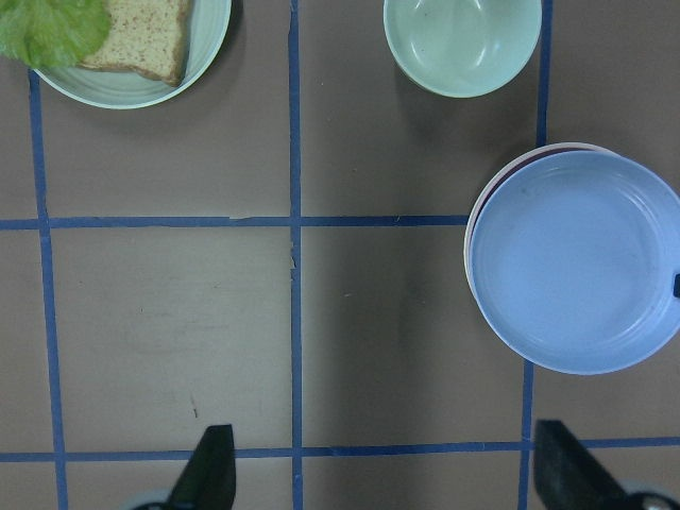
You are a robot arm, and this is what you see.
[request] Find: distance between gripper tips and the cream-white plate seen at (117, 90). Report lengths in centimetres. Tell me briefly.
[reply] Estimated at 42.3 cm.
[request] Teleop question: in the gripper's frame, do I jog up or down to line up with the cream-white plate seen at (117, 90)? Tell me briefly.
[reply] Go up.
